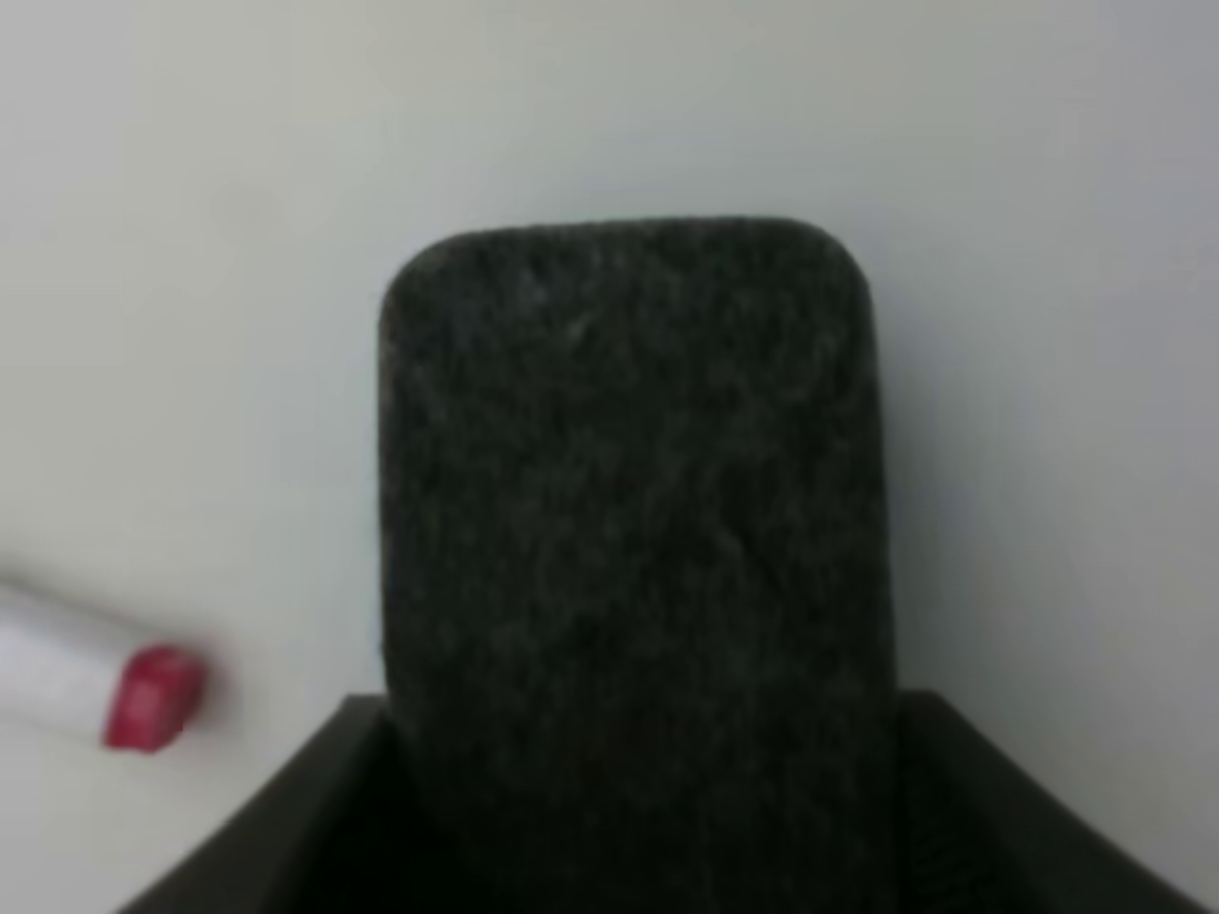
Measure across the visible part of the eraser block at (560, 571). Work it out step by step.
Physical size ≈ 4.9 cm
Edges: (381, 576), (887, 563)
Size in the image = √((887 - 381)² + (576 - 563)²) = 506 px
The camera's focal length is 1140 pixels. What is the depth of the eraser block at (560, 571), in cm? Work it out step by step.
Depth = focal length × physical size / size in the image = 1140 × 4.9 / 506 = 11.0 cm
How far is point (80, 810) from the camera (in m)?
0.152
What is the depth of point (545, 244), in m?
0.111
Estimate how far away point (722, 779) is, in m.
0.109
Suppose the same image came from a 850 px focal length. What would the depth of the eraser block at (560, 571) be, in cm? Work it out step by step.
Depth = focal length × physical size / size in the image = 850 × 4.9 / 506 = 8.2 cm
